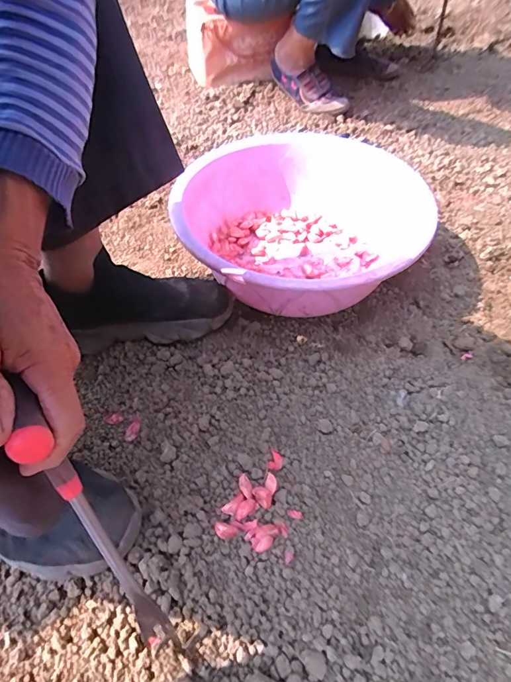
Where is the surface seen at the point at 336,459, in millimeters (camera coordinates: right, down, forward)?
(95, 138, 483)

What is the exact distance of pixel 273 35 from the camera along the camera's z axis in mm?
1024

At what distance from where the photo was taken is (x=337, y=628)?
1.245ft

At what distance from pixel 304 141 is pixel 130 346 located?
0.462 m

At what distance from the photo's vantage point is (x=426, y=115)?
1.019m

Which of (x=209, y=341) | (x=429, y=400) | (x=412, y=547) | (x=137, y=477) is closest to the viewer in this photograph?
(x=412, y=547)

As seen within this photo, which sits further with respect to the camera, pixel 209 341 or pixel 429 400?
pixel 209 341

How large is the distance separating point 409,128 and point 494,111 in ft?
0.818

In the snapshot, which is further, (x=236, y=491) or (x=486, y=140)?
(x=486, y=140)

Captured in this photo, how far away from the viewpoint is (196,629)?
37.9 cm

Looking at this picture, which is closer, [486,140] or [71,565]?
[71,565]

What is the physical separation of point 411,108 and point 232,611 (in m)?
1.140

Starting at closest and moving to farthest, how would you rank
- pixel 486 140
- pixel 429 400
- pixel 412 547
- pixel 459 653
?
pixel 459 653, pixel 412 547, pixel 429 400, pixel 486 140

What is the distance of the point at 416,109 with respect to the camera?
1044mm

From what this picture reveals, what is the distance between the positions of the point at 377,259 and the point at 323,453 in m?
0.346

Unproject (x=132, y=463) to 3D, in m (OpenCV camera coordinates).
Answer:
(-0.143, 0.142, 0.481)

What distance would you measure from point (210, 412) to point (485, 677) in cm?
36.3

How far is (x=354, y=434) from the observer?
0.502 m

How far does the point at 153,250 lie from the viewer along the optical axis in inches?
28.16

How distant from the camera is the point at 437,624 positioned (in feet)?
1.251

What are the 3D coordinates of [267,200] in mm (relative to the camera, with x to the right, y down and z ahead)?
(21, -254, 753)

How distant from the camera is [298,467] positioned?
479 mm

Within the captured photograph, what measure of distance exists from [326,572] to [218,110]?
103.4cm
